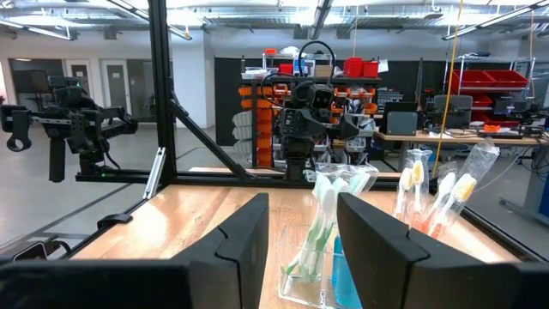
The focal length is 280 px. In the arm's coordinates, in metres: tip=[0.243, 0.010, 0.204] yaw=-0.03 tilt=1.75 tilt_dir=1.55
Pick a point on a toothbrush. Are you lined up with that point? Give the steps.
Toothbrush: pixel (461, 190)
Going straight down, the gripper lands: below the picture
Offset right in the picture ~ 0.203 m
Offset up in the picture ~ 0.202 m
Picture right, in the arm's axes = (cos(yaw), sin(yaw)) = (cos(-0.03), sin(-0.03)) = (1.000, -0.030)
Picture up, in the arm's axes = (-sin(yaw), cos(yaw)) = (0.030, 1.000)
Move = offset right * picture right + offset up * picture up = 0.203 * (1.000, -0.030) + 0.202 * (0.030, 1.000) = (0.209, 0.196) m
Target = tip + move = (0.243, 0.010) + (0.209, 0.196) = (0.452, 0.206) m
Distance to move = sqrt(0.209**2 + 0.196**2) = 0.287 m
Lined up (within 0.02 m)? 0.287 >= 0.02, so no
